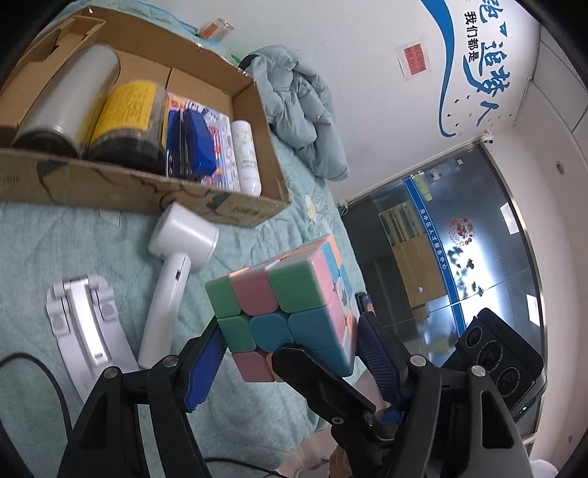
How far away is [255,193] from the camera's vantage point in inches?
12.80

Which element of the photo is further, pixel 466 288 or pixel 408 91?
pixel 466 288

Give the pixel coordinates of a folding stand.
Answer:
(88, 331)

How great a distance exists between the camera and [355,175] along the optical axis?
210.0cm

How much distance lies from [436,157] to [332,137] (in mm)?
2204

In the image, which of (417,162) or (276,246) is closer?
(276,246)

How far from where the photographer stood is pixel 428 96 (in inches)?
43.53

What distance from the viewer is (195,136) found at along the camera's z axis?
0.642ft

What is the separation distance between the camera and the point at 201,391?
72 mm

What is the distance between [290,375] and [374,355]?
0.128 feet

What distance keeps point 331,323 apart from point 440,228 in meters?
2.583

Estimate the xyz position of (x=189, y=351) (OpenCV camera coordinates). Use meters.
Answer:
(-0.043, 0.040, 0.081)

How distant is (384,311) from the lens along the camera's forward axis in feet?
8.060

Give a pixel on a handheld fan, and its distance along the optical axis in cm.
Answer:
(173, 279), 18.5 cm

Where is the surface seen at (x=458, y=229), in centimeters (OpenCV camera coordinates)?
(178.9, -28.9, 198.6)

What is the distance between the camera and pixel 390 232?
2.429 meters

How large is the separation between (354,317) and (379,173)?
93.93 inches

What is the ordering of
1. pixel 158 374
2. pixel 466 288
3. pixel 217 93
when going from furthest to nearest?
pixel 466 288 → pixel 217 93 → pixel 158 374

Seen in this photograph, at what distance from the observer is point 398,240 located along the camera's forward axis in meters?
2.374
